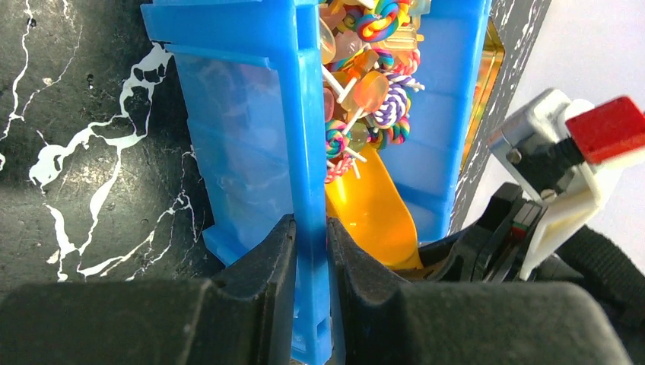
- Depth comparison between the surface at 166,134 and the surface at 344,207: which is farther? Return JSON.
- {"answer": "surface at 344,207"}
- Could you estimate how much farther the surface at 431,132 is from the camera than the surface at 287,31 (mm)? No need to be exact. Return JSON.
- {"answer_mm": 138}
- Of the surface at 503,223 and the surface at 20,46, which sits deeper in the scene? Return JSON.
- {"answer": "surface at 503,223"}
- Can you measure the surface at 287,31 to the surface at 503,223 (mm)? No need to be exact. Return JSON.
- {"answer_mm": 138}
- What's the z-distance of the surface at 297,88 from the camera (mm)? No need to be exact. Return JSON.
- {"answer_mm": 106}
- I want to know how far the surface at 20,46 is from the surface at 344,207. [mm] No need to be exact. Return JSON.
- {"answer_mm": 200}
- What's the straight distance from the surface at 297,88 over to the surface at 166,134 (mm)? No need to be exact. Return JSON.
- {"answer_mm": 114}
